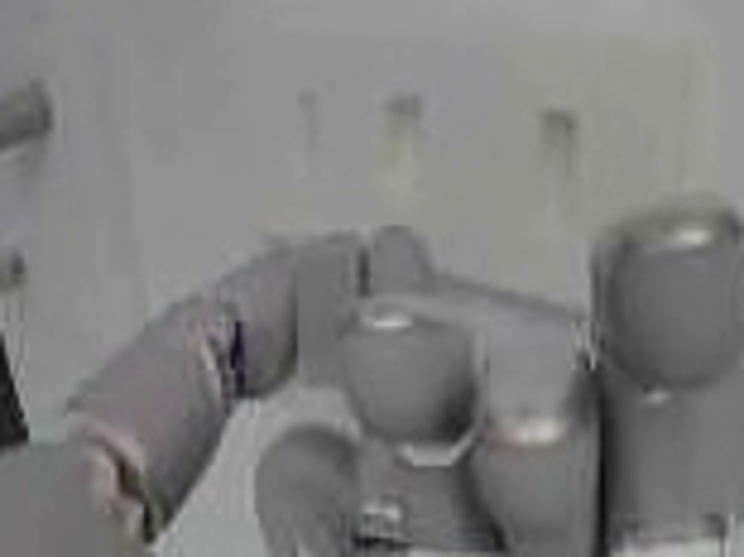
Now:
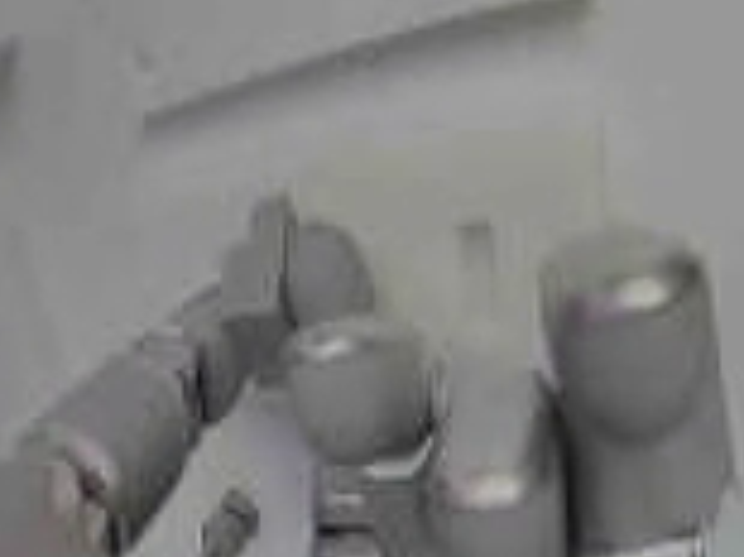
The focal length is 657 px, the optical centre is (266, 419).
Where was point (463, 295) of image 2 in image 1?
[537, 179]
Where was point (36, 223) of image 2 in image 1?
[124, 30]
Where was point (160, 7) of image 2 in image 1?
out of view
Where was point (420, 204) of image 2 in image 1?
[510, 83]
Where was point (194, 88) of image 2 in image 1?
out of view
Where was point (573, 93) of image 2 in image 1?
[670, 19]
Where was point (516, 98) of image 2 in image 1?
[616, 9]
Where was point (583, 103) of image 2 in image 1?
[678, 30]
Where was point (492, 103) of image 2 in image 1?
[593, 8]
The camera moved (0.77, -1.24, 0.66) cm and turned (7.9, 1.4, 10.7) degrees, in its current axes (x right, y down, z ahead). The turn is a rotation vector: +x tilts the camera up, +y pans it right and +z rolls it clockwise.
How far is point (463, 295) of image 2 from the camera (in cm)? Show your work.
In image 1: (537, 179)
Lens distortion: too large to triangulate
Estimated depth ~ 13.3 cm
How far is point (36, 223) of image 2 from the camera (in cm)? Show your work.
In image 1: (124, 30)
Lens distortion: too large to triangulate
Estimated depth ~ 20.3 cm
